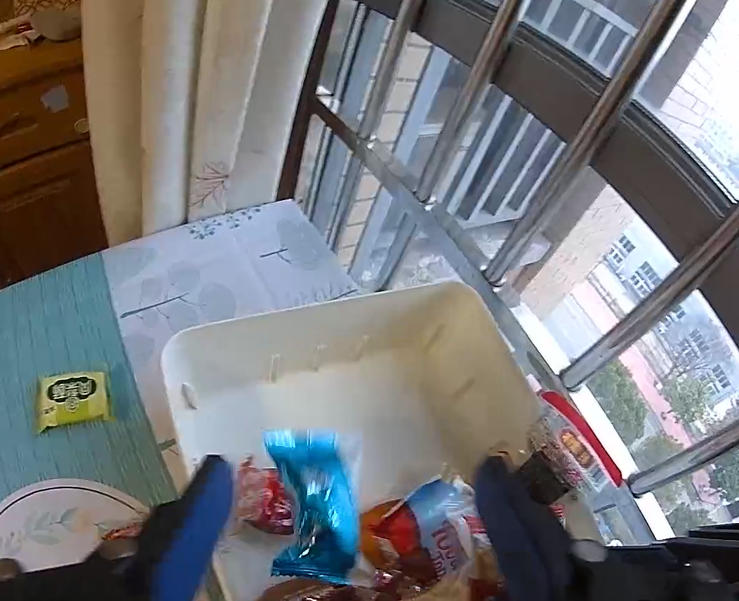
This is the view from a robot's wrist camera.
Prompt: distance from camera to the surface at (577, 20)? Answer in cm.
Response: 25.5 cm

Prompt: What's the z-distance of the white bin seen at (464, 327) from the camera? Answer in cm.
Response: 36.2 cm

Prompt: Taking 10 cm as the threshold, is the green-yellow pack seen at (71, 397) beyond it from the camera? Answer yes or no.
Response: Yes

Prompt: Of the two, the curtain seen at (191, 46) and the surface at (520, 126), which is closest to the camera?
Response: The curtain seen at (191, 46)

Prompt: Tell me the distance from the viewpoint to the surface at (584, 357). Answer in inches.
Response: 12.8 in

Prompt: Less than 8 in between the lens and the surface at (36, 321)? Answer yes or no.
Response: No

